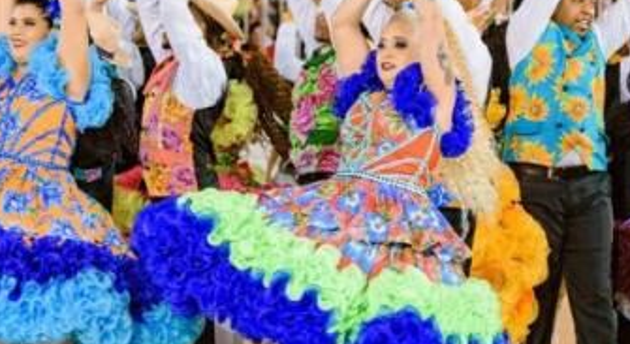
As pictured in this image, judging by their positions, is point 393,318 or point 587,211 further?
point 587,211

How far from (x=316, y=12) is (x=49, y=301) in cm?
165

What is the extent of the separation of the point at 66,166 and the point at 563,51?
192cm

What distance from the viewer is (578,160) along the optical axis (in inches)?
290

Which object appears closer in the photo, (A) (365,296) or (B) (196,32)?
(A) (365,296)

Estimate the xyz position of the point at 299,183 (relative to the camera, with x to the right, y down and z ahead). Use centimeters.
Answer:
(-5, 4, 742)

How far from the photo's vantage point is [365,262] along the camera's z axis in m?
5.99

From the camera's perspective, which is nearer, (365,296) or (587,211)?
(365,296)

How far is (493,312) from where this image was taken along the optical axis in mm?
6126

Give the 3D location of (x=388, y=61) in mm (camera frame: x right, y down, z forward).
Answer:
(226, -343, 6230)

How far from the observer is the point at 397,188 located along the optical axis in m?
6.17

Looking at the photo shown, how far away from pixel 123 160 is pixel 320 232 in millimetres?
2326

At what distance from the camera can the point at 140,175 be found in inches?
320

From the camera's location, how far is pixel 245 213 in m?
6.10

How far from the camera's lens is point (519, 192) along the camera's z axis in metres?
7.33

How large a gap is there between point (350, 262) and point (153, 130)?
1782 millimetres

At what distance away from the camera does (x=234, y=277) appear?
598 cm

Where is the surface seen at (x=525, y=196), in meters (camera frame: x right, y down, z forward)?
(0.77, 0.09, 7.37)

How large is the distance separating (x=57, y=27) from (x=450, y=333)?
181cm

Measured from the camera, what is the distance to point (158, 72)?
7603 millimetres

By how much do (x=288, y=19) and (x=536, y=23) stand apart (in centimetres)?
215
